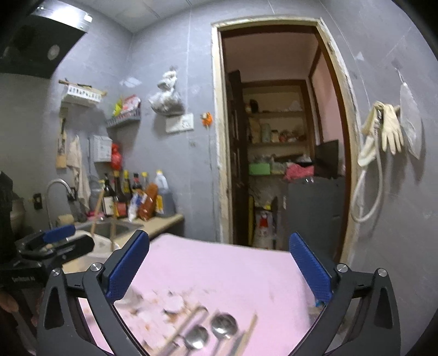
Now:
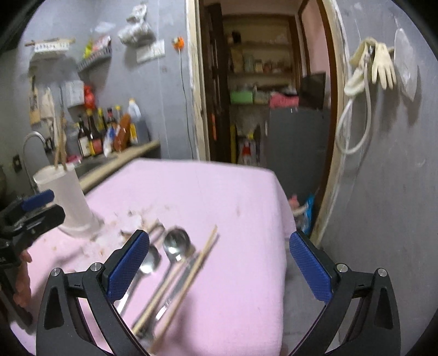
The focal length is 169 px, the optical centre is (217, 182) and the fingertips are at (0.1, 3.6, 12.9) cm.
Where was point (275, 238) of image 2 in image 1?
[303, 317]
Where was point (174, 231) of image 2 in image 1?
[221, 316]
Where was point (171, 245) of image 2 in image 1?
[219, 326]
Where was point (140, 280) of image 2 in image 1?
[191, 353]
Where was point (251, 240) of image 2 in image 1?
[285, 320]
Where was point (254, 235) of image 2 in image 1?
[286, 315]
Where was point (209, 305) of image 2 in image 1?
out of view
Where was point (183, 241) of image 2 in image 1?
[230, 324]
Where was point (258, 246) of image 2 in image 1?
[290, 324]
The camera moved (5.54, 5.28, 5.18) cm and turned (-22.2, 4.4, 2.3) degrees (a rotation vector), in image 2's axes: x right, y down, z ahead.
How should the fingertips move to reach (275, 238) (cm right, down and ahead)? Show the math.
In image 1: (303, 317)
Lens distortion: too large to triangulate
Estimated depth ≈ 22.7 cm
Right of the camera ≈ 8.6 cm
Down from the camera ≈ 8.1 cm
Offset = (right, down, depth) − fingertips = (8.6, 8.1, 22.7) − (0.1, 3.6, 12.9) = (8.5, 4.5, 9.8) cm
Would the fingertips close on that exact spot? no
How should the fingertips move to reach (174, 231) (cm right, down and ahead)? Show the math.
In image 1: (221, 316)
Lens distortion: too large to triangulate
Estimated depth ≈ 21.4 cm
Right of the camera ≈ -5.8 cm
Down from the camera ≈ 6.6 cm
Offset = (right, down, depth) − fingertips = (-5.8, 6.6, 21.4) − (0.1, 3.6, 12.9) = (-5.9, 3.0, 8.5) cm
Would the fingertips close on that exact spot? no
